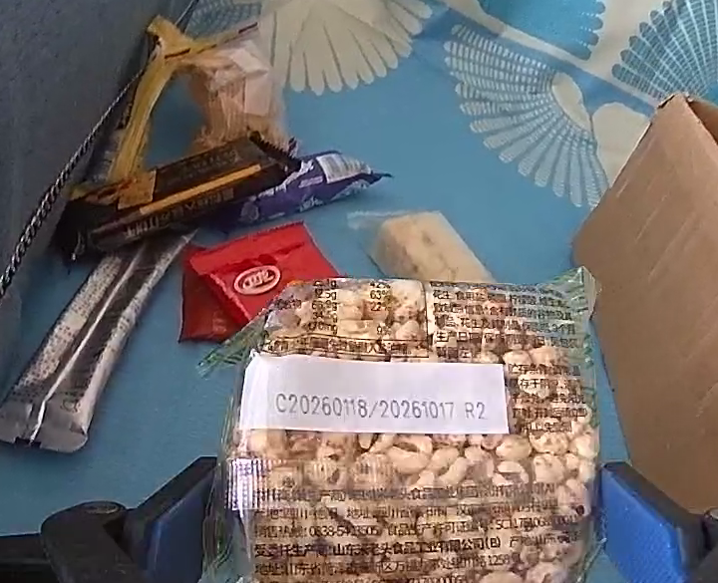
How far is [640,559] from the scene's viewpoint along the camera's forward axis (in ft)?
0.359

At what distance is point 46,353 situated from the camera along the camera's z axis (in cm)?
27.5

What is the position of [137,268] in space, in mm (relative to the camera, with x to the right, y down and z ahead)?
(-100, -10, 325)

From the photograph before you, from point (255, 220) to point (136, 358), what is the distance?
11.4 cm

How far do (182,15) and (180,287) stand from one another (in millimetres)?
232

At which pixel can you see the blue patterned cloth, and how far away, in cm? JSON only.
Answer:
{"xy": [491, 186], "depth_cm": 50.3}

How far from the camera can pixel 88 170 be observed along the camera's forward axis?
1.201 ft

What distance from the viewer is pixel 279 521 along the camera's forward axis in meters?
0.129

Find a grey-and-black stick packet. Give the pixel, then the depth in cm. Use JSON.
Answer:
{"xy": [92, 348], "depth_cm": 28.0}

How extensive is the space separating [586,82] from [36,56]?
19.41 inches

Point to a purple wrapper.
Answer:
(310, 181)

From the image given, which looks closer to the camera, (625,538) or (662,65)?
(625,538)

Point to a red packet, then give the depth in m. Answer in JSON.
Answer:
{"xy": [257, 277], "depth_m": 0.327}

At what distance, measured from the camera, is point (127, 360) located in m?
0.296

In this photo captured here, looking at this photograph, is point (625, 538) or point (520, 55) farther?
point (520, 55)

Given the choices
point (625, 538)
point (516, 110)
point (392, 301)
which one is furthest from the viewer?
point (516, 110)

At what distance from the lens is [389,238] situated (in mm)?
384

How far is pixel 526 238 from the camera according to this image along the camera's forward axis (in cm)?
47.0

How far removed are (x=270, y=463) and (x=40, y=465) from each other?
0.511ft

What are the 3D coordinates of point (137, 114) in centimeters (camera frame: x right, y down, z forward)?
(-11.7, -9.2, 36.8)

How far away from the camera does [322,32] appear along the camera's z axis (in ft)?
1.667

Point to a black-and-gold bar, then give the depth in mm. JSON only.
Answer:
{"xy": [181, 200], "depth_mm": 335}

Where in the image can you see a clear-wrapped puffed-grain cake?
(405, 456)
